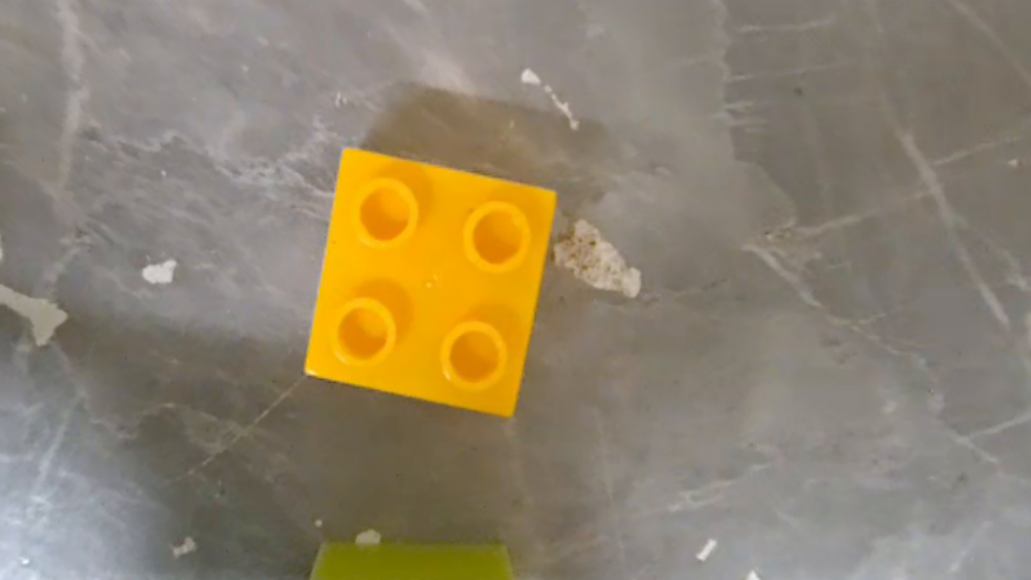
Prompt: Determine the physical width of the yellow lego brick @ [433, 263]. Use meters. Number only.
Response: 0.031

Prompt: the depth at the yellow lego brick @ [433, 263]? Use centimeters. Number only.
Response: 13.3

